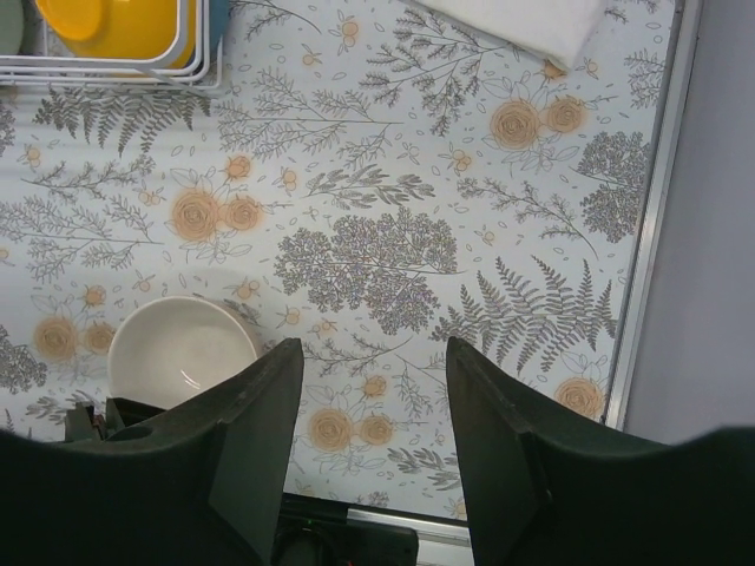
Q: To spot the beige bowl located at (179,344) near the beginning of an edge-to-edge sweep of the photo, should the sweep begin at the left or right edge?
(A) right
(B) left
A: (B) left
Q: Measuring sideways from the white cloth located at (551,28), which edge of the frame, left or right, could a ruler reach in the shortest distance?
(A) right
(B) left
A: (A) right
